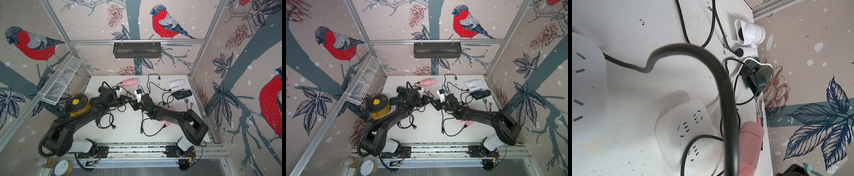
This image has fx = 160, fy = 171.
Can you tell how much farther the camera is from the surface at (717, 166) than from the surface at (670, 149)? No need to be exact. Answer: 12 centimeters
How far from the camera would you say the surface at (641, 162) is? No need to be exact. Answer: 22 centimeters
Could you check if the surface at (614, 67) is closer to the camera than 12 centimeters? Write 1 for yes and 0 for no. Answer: 0
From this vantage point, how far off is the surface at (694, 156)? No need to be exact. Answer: 26 centimeters
